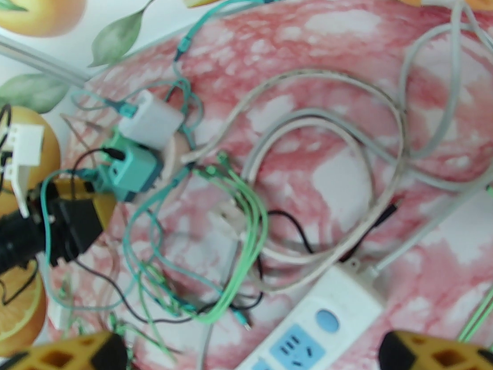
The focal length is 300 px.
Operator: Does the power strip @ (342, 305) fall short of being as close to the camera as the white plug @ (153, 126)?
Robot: no
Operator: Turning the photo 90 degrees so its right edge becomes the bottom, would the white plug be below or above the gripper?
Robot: above
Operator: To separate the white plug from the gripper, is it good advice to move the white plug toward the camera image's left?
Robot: yes
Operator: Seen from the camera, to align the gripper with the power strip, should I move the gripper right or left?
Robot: right
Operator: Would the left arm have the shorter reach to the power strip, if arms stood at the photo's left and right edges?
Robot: no
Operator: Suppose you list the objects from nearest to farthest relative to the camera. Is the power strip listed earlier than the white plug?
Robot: yes
